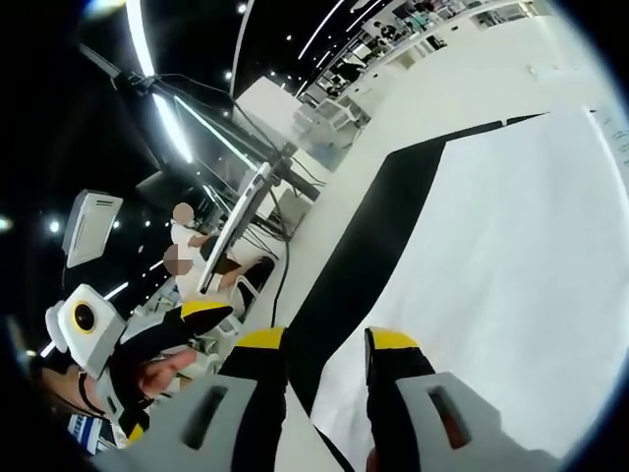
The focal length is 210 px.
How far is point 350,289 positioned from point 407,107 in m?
0.384

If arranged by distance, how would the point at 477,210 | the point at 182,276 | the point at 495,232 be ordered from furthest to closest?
the point at 182,276
the point at 477,210
the point at 495,232

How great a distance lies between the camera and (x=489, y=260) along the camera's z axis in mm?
93

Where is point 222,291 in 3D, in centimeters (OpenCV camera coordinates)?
(-73.3, 37.5, 136.8)

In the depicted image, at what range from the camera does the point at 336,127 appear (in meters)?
2.927

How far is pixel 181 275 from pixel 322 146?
331.5 centimetres

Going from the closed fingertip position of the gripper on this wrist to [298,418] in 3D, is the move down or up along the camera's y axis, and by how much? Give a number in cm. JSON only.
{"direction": "down", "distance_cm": 9.7}

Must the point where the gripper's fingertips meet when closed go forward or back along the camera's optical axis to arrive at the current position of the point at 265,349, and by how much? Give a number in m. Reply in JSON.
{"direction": "back", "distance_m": 0.050}

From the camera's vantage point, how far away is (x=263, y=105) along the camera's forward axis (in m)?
3.566

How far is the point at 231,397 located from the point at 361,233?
0.208m

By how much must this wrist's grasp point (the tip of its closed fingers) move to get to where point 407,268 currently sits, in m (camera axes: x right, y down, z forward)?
(0.061, -0.040, 0.023)

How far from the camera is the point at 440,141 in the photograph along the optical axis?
195 millimetres

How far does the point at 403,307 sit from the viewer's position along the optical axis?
0.131m

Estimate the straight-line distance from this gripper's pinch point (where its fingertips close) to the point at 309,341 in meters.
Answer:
0.080

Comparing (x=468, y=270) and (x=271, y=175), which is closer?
(x=468, y=270)

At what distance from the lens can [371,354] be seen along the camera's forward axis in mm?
83

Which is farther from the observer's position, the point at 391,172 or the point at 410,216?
the point at 391,172

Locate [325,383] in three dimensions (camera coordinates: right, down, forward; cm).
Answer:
(0.3, 11.6, 13.9)

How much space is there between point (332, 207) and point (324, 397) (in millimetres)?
281

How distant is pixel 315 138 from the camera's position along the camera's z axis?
353.4 centimetres

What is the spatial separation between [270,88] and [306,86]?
31.98 inches

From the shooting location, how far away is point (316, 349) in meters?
0.176

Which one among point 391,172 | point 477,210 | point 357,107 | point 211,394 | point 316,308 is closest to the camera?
point 211,394

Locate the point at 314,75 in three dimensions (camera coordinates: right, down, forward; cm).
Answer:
(-17.6, -388.3, 374.4)

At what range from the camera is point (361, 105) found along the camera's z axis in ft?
7.476

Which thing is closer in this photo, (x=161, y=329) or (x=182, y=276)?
(x=161, y=329)

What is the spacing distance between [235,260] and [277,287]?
53.60 inches
